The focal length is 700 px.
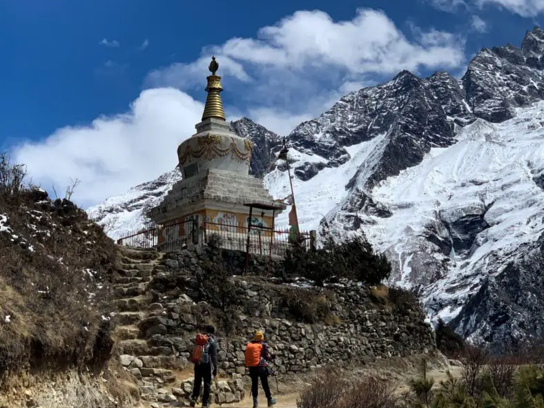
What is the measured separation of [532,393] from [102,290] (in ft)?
27.4

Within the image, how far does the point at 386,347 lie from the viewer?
62.9ft

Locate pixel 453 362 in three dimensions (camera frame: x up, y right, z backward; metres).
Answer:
(-5.08, 5.82, -22.15)

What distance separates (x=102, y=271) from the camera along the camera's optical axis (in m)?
15.5

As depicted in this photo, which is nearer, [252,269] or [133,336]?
[133,336]

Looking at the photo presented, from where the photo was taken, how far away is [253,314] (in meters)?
16.2

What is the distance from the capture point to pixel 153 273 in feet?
53.4

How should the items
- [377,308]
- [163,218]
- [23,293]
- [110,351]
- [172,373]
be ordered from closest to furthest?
[23,293]
[110,351]
[172,373]
[377,308]
[163,218]

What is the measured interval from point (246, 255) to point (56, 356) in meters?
10.6

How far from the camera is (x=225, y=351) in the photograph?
14.7 meters

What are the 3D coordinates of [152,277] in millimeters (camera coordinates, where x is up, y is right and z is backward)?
(-1667, -2697, -15922)

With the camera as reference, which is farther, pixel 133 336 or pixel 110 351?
pixel 133 336

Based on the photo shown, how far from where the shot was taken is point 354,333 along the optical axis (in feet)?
60.1

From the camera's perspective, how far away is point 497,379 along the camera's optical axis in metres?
13.4

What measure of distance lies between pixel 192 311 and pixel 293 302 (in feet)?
10.5

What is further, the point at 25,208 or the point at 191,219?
the point at 191,219

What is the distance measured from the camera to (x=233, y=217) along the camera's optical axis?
22.8 m

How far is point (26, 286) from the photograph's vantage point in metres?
8.12

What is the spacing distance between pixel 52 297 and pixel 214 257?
9208 millimetres

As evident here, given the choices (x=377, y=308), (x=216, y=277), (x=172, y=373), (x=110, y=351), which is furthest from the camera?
(x=377, y=308)

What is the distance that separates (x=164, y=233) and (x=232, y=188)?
2.68 m

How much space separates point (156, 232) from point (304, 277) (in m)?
6.53

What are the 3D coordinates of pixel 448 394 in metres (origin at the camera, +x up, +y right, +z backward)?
(-2.35, 2.18, -8.56)
